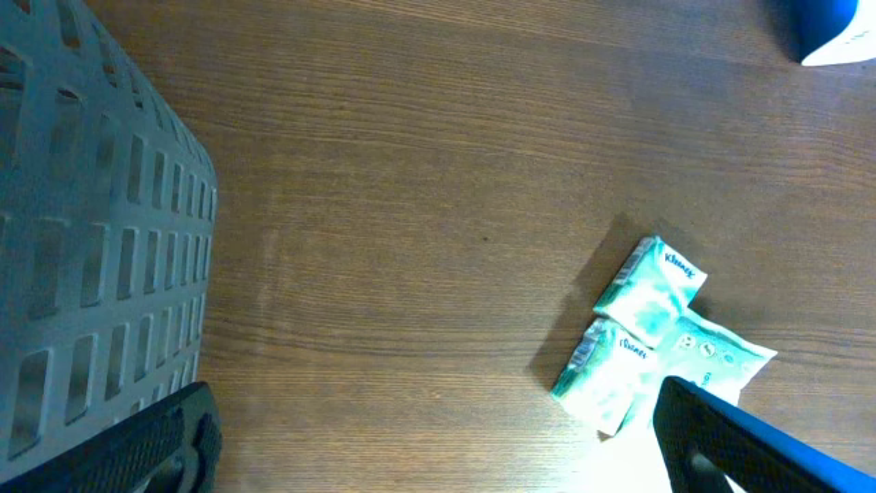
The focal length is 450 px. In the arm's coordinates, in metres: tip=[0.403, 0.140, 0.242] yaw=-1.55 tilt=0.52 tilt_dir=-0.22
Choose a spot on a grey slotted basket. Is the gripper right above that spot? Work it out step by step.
Grey slotted basket: at (107, 177)
Where the gripper would land: (394, 306)
Offset right in the image ≈ -0.104 m
Offset up in the image ≈ 0.059 m
Image right, in the arm's axes = (cos(yaw), sin(yaw)) = (cos(-1.55), sin(-1.55)) = (0.021, -1.000)
Image up, in the arm's axes = (-sin(yaw), cos(yaw)) = (1.000, 0.021)
Move = offset right × image right + offset up × image up = -0.104 × (0.021, -1.000) + 0.059 × (1.000, 0.021) = (0.057, 0.105) m
Goal = tip + move = (0.403, 0.140) + (0.057, 0.105) = (0.460, 0.245) m
Distance to move = √(0.057² + 0.105²) = 0.119 m
Lined up (within 0.02 m)? 0.119 ≥ 0.02, so no
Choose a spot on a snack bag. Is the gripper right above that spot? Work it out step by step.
Snack bag: at (659, 281)
Where the gripper would land: (394, 306)
Offset right in the image ≈ 0.202 m
Offset up in the image ≈ 0.021 m
Image right, in the arm's axes = (cos(yaw), sin(yaw)) = (cos(-1.55), sin(-1.55)) = (0.021, -1.000)
Image up, in the arm's axes = (-sin(yaw), cos(yaw)) = (1.000, 0.021)
Move = offset right × image right + offset up × image up = 0.202 × (0.021, -1.000) + 0.021 × (1.000, 0.021) = (0.025, -0.202) m
Goal = tip + move = (0.403, 0.140) + (0.025, -0.202) = (0.428, -0.062) m
Distance to move = √(0.025² + (-0.202)²) = 0.204 m
Lined up (within 0.02 m)? 0.204 ≥ 0.02, so no
